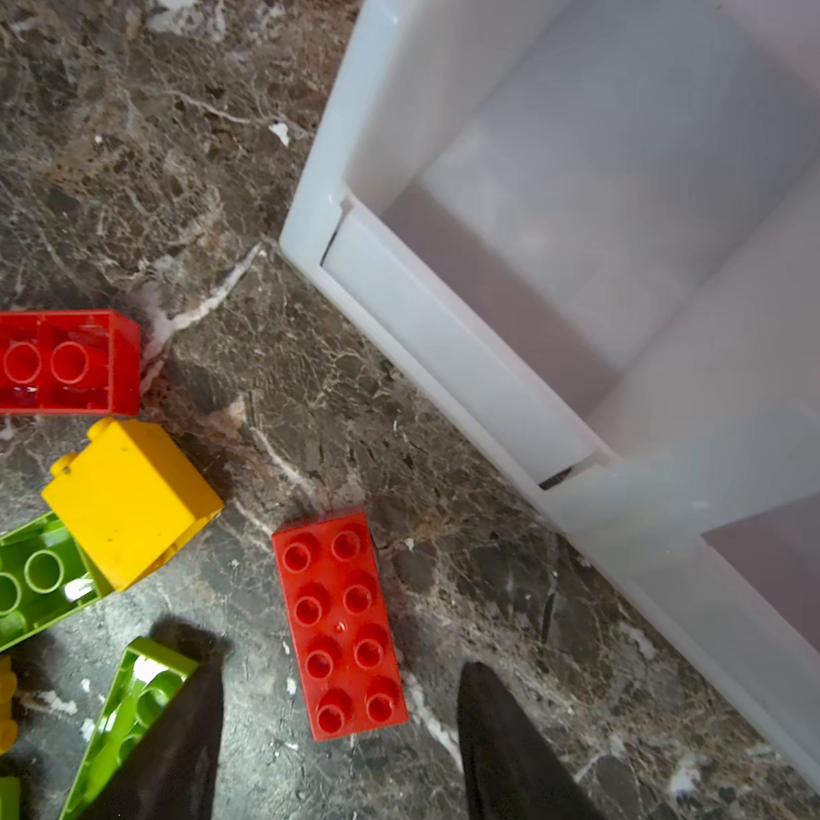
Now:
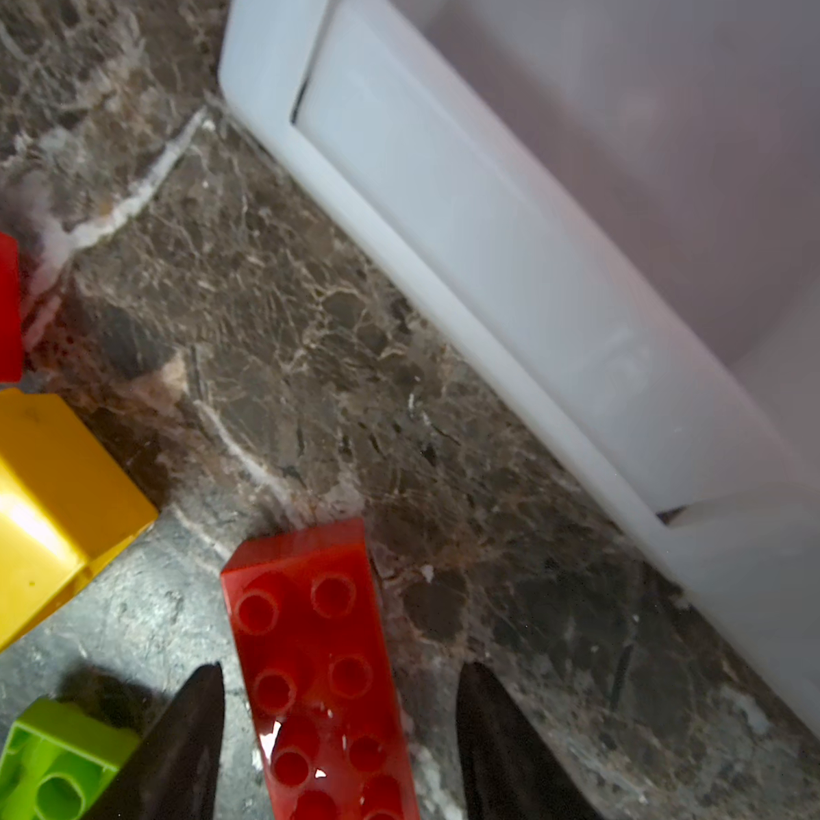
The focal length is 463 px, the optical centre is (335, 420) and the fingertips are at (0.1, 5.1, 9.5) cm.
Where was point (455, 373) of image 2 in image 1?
[423, 407]
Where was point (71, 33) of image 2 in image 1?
[177, 199]
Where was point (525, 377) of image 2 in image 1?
[461, 408]
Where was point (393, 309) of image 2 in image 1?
[381, 366]
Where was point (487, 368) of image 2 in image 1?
[441, 403]
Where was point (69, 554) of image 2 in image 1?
[185, 515]
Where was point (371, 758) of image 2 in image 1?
[372, 658]
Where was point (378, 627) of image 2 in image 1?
[376, 575]
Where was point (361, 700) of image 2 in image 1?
[364, 617]
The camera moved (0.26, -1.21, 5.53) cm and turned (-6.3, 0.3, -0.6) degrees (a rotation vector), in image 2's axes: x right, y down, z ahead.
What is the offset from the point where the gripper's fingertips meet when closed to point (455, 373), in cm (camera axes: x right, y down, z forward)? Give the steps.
Same point in image 1: (423, 407)
Lens distortion: small
Corrected for the turn = (423, 407) rotated by (6.3, -0.3, 0.6) degrees = (422, 357)
Shift in x = 422 − 455 = -33 px
Pixels from centre = 422 − 335 = 87 px
Depth = (focal length × move right − pixels from centre × move ahead) / shift = (463 × 0.26 − 87 × 5.53) / (-33) = (120.38 − 481.11) / (-33) = -360.73 / (-33) = 10.9 cm
Right of the camera = (x − centre x) × depth / focal length = (455 − 335) × 10.9 / 463 = 2.8 cm
Down from the camera = (y − centre y) × depth / focal length = (373 − 420) × 10.9 / 463 = -1.1 cm
From the fingertips = (right, down, depth) − fingertips = (2.8, -1.1, 10.9) − (0.1, 5.1, 9.5) = (2.7, -6.2, 1.4) cm
If I closed now, would that point be between the fingertips? no
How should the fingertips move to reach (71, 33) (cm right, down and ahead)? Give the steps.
Same point in image 1: (177, 199)
Lens distortion: small
Corrected for the turn = (177, 199) rotated by (6.3, -0.3, 0.6) degrees = (167, 130)
Shift in y = 130 − 33 = 97 px
Pixels from centre = 130 − 420 = -290 px
Depth = (focal length × move down − pixels from centre × move ahead) / shift = (463 × (-1.21) − (-290) × 5.53) / 97 = (-560.23 − (-1603.7)) / 97 = 1043.47 / 97 = 10.8 cm
Right of the camera ≈ -6.2 cm
Down from the camera ≈ -8.5 cm
From the fingertips = (right, down, depth) − fingertips = (-6.2, -8.5, 10.8) − (0.1, 5.1, 9.5) = (-6.3, -13.6, 1.3) cm
If I closed now, would that point be between the fingertips? no
